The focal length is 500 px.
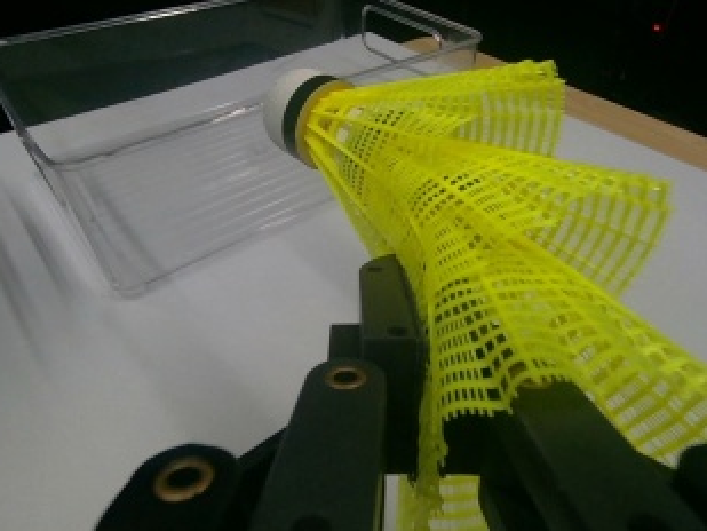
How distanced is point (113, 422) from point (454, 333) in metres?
0.175

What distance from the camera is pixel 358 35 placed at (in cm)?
41.1

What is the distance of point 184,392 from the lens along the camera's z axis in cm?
21.2

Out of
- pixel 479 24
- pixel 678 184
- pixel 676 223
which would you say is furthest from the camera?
pixel 479 24

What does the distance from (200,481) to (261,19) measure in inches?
15.21

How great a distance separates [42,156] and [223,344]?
10.6 centimetres

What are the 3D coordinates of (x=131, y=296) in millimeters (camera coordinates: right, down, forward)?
(-111, 16, 253)

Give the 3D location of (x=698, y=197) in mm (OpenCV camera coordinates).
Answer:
(227, -44, 318)

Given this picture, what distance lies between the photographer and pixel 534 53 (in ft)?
4.555

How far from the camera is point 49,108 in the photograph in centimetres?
32.1

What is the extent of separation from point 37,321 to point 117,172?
89 mm

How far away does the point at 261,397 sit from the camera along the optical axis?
211 millimetres

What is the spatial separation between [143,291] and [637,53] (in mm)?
1962

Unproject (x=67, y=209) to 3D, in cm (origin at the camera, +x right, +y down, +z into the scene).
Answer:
(-13.1, -2.6, 23.2)

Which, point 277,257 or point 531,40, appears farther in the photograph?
point 531,40

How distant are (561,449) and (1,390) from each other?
234 mm

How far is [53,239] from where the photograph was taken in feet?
0.927

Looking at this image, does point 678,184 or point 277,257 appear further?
point 678,184

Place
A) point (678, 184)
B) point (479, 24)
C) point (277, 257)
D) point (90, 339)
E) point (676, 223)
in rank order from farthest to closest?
1. point (479, 24)
2. point (678, 184)
3. point (676, 223)
4. point (277, 257)
5. point (90, 339)

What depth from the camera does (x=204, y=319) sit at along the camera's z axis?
0.241m

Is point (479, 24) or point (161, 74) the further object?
point (479, 24)

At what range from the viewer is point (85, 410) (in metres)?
0.205

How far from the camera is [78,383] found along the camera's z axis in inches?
8.45
